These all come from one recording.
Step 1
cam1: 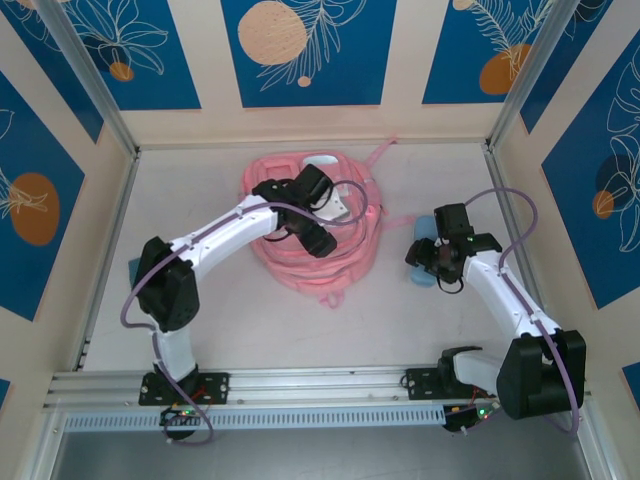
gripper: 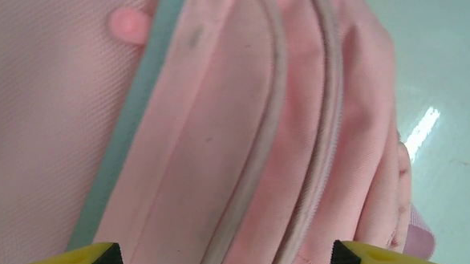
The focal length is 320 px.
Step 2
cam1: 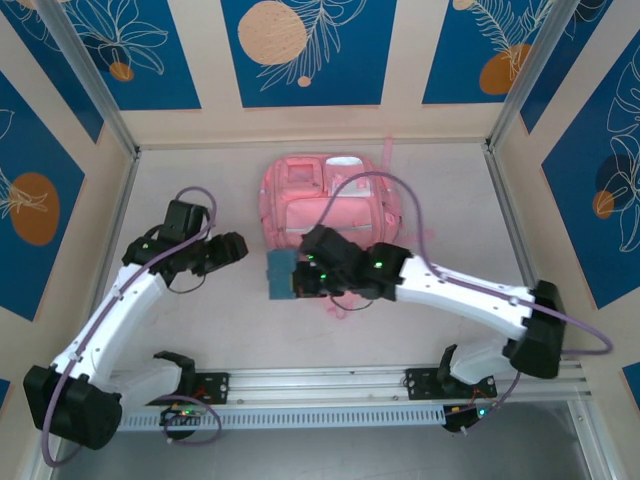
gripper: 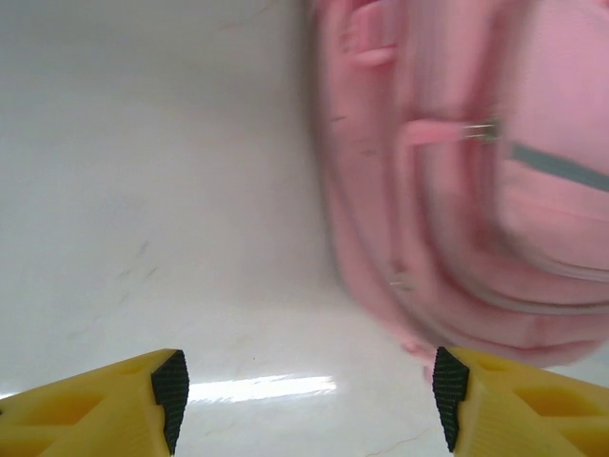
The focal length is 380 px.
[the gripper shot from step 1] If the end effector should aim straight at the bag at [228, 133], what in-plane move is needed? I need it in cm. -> right: 0, up: 2
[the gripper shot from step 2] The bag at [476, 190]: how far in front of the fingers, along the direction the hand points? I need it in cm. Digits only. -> 11
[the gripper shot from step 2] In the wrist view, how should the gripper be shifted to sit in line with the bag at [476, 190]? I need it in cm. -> right: 9, up: 1
